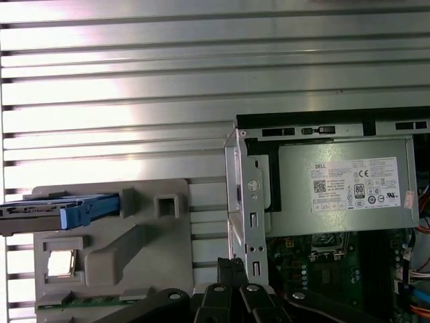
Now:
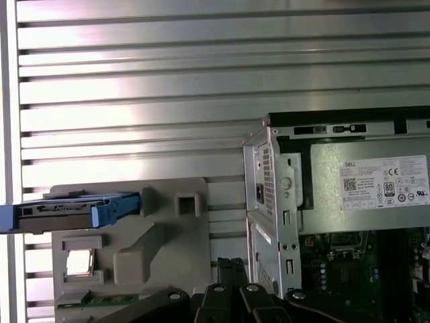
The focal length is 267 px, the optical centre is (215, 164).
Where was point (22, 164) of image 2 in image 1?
[4, 165]
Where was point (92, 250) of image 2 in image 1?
[73, 251]
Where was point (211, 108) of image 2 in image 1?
[194, 109]
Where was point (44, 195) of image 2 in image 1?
[24, 196]
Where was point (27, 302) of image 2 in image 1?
[9, 303]
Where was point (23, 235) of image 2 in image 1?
[5, 236]
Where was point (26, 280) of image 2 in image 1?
[8, 281]
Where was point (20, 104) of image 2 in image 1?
[3, 105]
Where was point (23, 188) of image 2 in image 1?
[5, 189]
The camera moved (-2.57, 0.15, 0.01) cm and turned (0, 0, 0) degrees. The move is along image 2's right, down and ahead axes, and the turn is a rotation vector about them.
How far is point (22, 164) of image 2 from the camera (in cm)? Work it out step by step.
In image 1: (4, 165)
Lens distortion: small
Corrected for the turn = (4, 165) rotated by (0, 0, 0) degrees = (4, 165)
Disparity in x = 4 - 22 = -18 px
Pixels from centre = 4 - 215 = -211 px
Depth = (focal length * move right - pixels from centre * move ahead) / disparity = (267 * (-2.57) - (-211) * 0.01) / (-18) = (-686.19 - (-2.11)) / (-18) = -684.08 / (-18) = 38.0 cm
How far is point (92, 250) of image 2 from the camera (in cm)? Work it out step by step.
In image 1: (73, 251)
Lens distortion: small
Corrected for the turn = (73, 251) rotated by (0, 0, 0) degrees = (73, 251)
Disparity in x = 73 - 92 = -19 px
Pixels from centre = 73 - 215 = -142 px
Depth = (focal length * move right - pixels from centre * move ahead) / disparity = (267 * (-2.57) - (-142) * 0.01) / (-19) = (-686.19 - (-1.42)) / (-19) = -684.77 / (-19) = 36.0 cm
